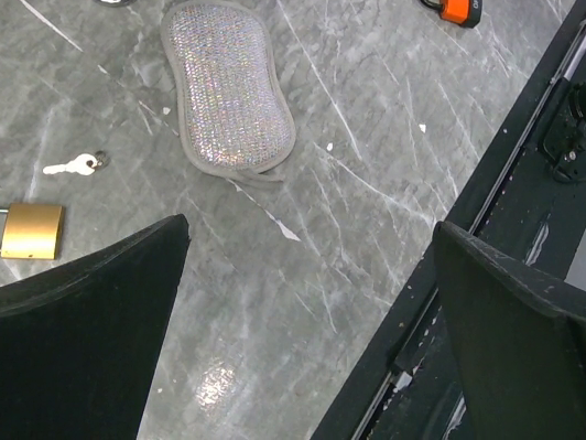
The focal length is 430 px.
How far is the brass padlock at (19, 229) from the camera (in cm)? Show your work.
True span ≈ 3.6 cm
Edges: (18, 258), (20, 203)
Apparent span = √((20 - 18)² + (258 - 203)²) = 55 px
Distance from the camera = focal length · true span / apparent span = 430 · 3.6 / 55 = 28.1 cm
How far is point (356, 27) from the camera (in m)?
0.433
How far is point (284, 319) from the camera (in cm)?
34.6
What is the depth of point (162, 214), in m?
0.328
